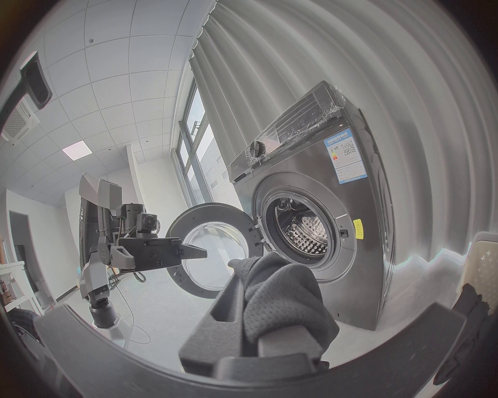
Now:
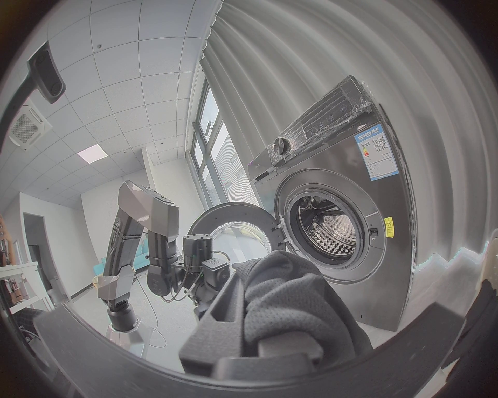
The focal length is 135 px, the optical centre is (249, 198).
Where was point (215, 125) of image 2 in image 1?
[201, 124]
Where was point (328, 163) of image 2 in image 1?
[299, 166]
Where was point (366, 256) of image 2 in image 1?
[338, 257]
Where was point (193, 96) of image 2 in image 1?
[180, 94]
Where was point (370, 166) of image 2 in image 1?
[339, 170]
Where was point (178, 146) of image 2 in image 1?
[163, 145]
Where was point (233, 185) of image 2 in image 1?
[219, 185]
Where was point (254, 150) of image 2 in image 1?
[237, 151]
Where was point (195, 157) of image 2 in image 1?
[180, 156]
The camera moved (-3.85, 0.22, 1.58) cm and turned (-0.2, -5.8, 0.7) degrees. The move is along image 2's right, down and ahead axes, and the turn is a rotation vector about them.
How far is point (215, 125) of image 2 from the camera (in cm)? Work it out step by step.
In image 1: (201, 124)
Lens distortion: too large to triangulate
Estimated depth ≈ 215.5 cm
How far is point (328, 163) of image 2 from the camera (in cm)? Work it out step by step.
In image 1: (299, 166)
Lens distortion: too large to triangulate
Estimated depth ≈ 32.5 cm
